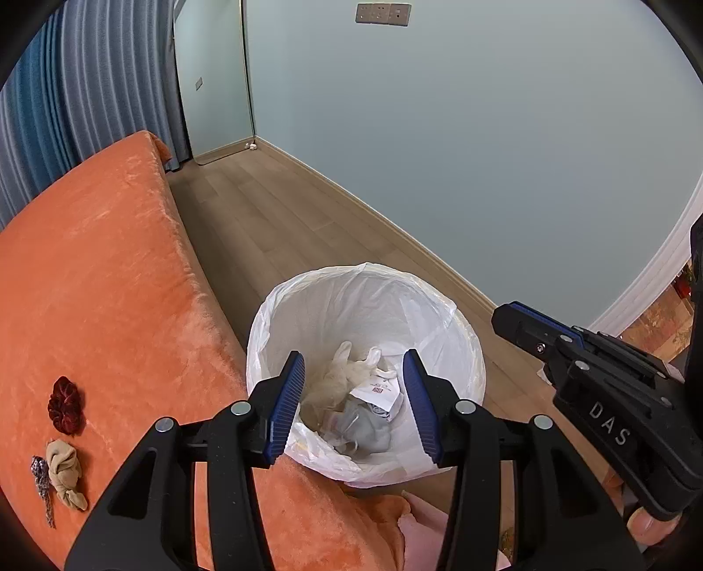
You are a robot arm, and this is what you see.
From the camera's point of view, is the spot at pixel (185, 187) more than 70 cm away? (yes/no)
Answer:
Yes.
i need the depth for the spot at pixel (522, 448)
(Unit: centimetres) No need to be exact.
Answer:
6 cm.
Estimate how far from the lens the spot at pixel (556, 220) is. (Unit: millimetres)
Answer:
586 mm.
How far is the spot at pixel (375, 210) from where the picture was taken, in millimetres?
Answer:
1173 mm.
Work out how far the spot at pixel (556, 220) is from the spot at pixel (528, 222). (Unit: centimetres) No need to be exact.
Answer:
9 cm.
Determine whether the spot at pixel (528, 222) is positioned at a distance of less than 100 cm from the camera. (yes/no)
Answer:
Yes.
